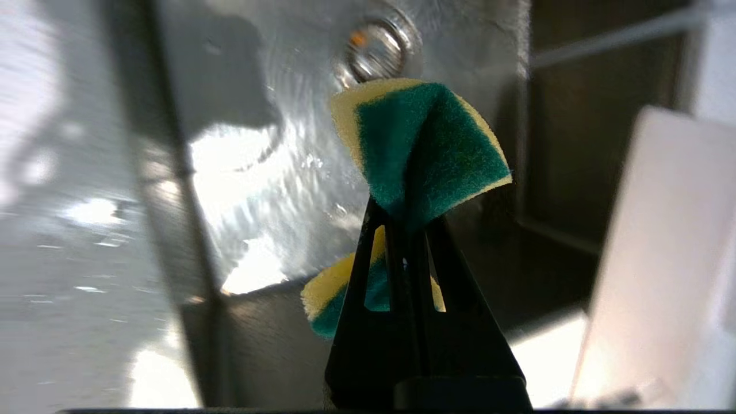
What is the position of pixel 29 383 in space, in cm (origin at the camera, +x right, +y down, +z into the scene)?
(-17.4, 8.8, 19.1)

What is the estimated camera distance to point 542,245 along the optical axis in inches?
20.63

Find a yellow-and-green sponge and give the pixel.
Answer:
[425, 144]

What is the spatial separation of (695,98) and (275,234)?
0.477 metres

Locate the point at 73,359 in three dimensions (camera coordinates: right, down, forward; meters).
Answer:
(-0.156, 0.078, 0.197)

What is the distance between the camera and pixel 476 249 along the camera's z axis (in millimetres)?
532

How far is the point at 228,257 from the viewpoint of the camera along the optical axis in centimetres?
42.8

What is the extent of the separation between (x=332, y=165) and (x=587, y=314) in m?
0.327

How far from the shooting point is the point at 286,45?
16.18 inches

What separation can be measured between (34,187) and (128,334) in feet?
0.291

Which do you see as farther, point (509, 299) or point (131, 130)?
point (509, 299)

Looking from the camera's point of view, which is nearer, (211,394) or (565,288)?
(211,394)

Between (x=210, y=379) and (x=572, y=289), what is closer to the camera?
(x=210, y=379)

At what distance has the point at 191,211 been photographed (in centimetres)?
40.0

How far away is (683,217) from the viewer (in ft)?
1.347

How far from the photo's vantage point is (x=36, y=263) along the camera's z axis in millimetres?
181

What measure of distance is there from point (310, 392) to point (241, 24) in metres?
0.364

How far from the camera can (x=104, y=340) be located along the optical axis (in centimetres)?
20.1
